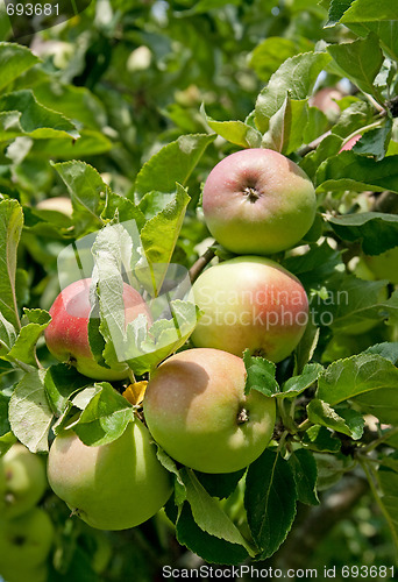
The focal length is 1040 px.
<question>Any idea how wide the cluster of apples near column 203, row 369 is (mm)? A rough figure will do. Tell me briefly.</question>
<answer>132 mm wide.</answer>
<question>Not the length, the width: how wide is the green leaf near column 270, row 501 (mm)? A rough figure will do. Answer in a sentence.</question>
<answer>It's about 29 mm across.</answer>
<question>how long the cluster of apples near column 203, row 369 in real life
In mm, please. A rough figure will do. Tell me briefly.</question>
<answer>Looks like 233 mm.</answer>
